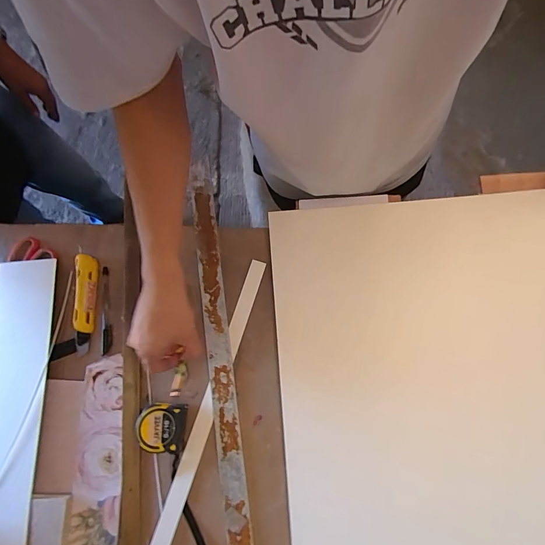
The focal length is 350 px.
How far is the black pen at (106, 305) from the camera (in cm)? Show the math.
Edge pixels: (105, 265), (106, 355)
Actual size across the line of sight ≈ 14.7 cm
Apparent size = √((106 − 105)² + (355 − 265)²) = 90 px
Depth = focal length × actual size ÷ apparent size = 350 × 14.7 ÷ 90 = 57.2 cm
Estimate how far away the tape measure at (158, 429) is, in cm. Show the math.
Edge pixels: (135, 428), (186, 428)
Actual size across the line of sight ≈ 7.4 cm
Apparent size = 186 − 135 = 51 px
Depth = focal length × actual size ÷ apparent size = 350 × 7.4 ÷ 51 = 50.8 cm
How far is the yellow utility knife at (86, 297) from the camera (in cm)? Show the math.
Edge pixels: (86, 254), (82, 354)
Actual size across the line of sight ≈ 16.1 cm
Apparent size = √((86 − 82)² + (354 − 254)²) = 100 px
Depth = focal length × actual size ÷ apparent size = 350 × 16.1 ÷ 100 = 56.4 cm
